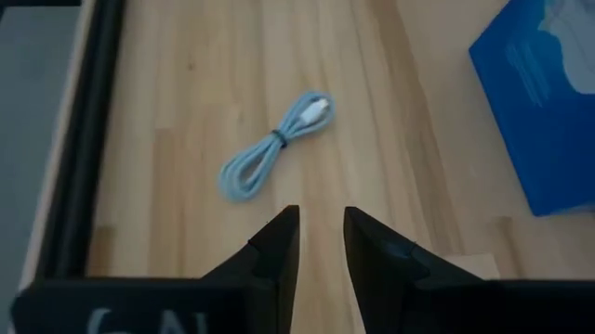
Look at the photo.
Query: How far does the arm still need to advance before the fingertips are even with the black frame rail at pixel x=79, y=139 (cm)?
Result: 12.5 centimeters
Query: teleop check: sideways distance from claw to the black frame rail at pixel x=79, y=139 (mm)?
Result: Left: 179 millimeters
